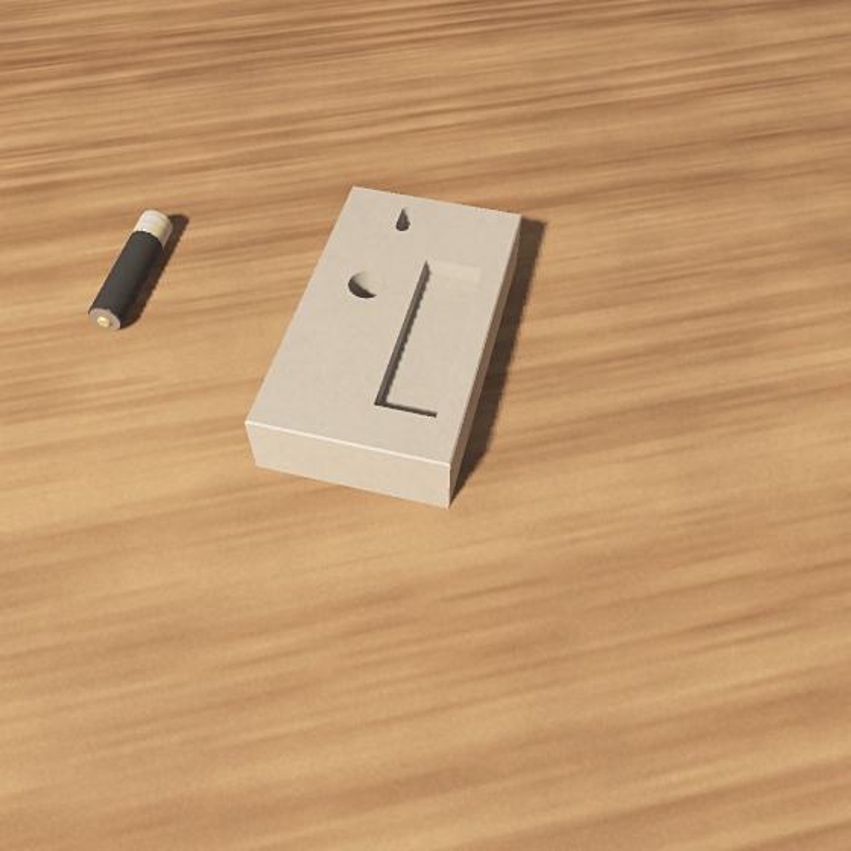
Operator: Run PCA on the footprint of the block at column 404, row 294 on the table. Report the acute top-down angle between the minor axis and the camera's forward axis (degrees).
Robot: 76
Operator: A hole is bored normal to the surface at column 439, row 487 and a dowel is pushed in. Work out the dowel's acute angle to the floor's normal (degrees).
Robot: 90
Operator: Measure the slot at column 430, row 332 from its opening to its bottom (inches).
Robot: 0.2
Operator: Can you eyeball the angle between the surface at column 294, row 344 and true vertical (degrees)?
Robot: 90
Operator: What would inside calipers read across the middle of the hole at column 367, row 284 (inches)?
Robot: 0.4
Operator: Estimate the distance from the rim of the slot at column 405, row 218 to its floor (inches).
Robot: 0.3
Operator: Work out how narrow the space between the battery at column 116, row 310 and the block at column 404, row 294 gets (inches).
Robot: 2.2
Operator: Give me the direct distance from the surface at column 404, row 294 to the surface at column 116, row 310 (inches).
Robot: 3.4
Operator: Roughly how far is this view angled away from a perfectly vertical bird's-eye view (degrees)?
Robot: 36
